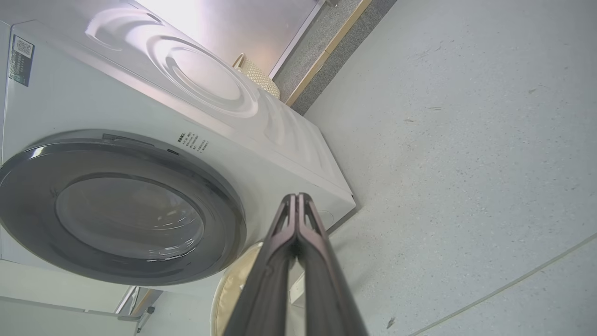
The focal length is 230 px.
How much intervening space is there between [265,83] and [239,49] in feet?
1.01

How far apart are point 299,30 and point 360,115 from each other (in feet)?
2.32

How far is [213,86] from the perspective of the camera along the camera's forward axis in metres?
0.55

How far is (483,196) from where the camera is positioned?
43.2cm

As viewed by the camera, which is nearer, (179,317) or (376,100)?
(376,100)

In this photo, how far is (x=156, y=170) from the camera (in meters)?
0.41

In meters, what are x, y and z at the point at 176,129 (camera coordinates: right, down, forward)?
(-0.212, -0.069, 0.406)

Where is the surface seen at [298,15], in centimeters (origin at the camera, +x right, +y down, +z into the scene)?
(1.4, -80.7, 120.0)

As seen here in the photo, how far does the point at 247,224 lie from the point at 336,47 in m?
0.87

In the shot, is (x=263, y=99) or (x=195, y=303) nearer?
(x=263, y=99)

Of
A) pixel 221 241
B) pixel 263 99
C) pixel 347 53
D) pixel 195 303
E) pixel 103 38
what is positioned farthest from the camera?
pixel 195 303

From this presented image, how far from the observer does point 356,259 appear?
597 mm

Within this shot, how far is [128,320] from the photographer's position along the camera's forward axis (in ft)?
6.55

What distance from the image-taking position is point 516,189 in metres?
0.40

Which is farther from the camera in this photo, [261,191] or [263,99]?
[263,99]

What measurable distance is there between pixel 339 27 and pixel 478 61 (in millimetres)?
622

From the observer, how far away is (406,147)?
624 millimetres

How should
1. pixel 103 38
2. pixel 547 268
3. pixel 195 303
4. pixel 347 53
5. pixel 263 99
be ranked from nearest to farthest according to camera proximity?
pixel 547 268, pixel 103 38, pixel 263 99, pixel 347 53, pixel 195 303

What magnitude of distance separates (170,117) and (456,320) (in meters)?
0.61

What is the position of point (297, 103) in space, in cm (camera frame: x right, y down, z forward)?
(0.8, -32.1, 114.6)

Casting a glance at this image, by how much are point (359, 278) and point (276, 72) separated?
112.4 centimetres

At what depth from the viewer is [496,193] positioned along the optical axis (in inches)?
16.41

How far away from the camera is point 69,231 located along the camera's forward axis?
522mm
